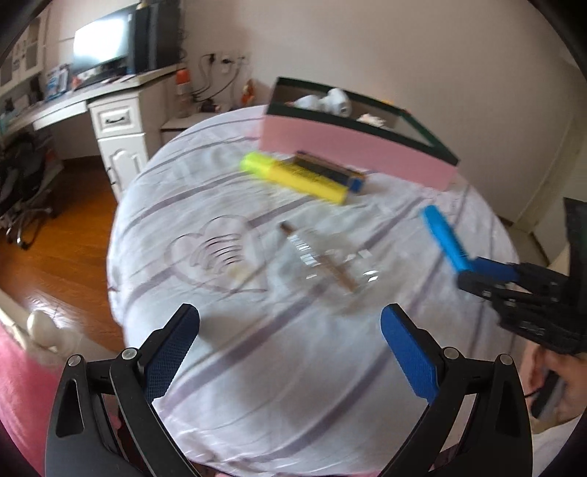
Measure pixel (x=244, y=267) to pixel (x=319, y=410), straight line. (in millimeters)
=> Somewhere around 95 millimeters.
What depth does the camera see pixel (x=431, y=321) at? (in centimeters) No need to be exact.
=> 13 centimeters.
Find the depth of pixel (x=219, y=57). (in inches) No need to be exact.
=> It's about 35 inches away.
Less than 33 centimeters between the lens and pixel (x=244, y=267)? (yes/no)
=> Yes
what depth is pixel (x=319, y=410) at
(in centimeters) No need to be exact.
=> 9 centimeters, roughly.
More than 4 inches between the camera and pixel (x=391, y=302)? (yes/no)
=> Yes
